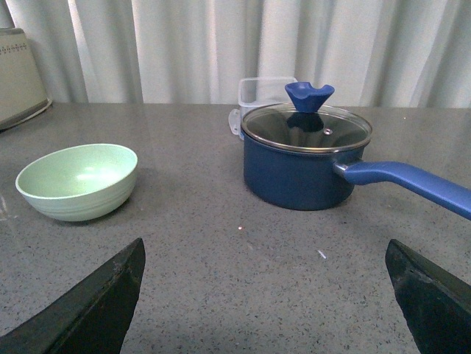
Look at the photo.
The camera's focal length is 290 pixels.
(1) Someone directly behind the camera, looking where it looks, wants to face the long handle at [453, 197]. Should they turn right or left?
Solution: right
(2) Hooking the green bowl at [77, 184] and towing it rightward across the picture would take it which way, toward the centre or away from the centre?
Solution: toward the centre
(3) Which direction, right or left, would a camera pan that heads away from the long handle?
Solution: left
